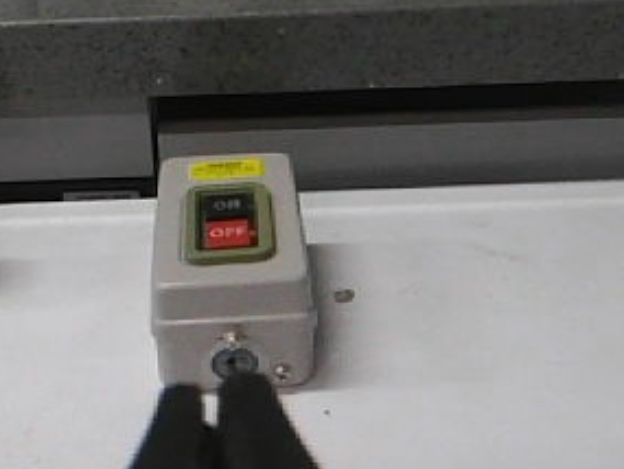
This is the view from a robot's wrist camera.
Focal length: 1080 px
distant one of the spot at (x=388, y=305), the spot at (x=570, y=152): spot at (x=570, y=152)
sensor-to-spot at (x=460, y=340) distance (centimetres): 43.0
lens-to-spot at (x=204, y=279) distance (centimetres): 37.8
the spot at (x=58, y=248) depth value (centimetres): 49.1
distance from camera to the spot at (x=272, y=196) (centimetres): 42.8
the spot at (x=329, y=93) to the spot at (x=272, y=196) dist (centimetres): 10.5
